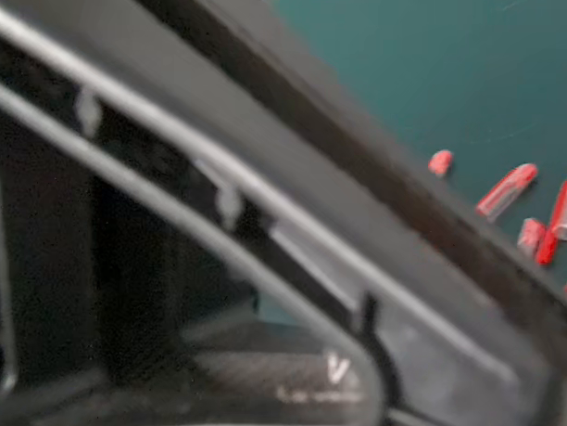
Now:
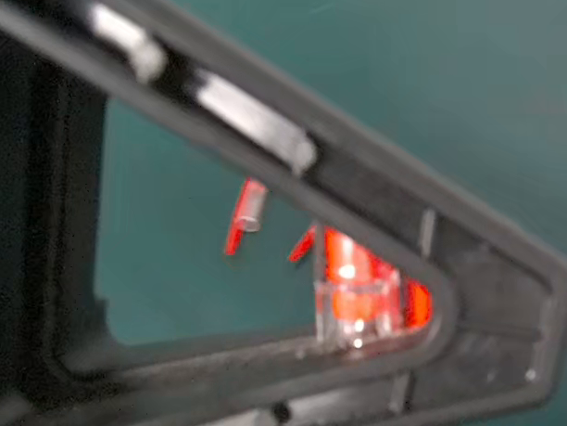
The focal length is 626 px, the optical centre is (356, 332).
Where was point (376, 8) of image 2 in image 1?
out of view
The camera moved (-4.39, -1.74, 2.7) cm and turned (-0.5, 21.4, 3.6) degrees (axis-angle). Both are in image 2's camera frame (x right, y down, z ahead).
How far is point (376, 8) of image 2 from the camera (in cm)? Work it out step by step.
In image 1: out of view, so can't triangulate
Depth by eye ≈ 39.0 cm
